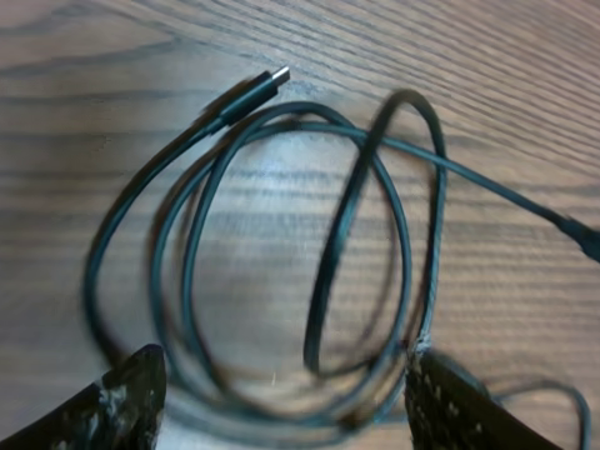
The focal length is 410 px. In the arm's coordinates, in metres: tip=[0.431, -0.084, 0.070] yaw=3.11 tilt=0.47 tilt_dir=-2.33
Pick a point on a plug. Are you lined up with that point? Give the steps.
Plug: at (254, 95)
Where the gripper would land: (231, 289)
Gap right in the picture ~ 0.009 m
Gap up in the picture ~ 0.077 m
Picture right, in the arm's axes = (cos(yaw), sin(yaw)) = (cos(3.11), sin(3.11)) = (-1.000, 0.032)
Picture up, in the arm's axes = (-sin(yaw), cos(yaw)) = (-0.032, -1.000)
Move = gap right * picture right + gap up * picture up = 0.009 * (-1.000, 0.032) + 0.077 * (-0.032, -1.000) = (-0.011, -0.077) m
Goal = tip + move = (0.431, -0.084) + (-0.011, -0.077) = (0.420, -0.161) m
Length of the move = sqrt((-0.011)**2 + (-0.077)**2) = 0.078 m
Lined up (within 0.02 m)? 0.078 >= 0.02, so no
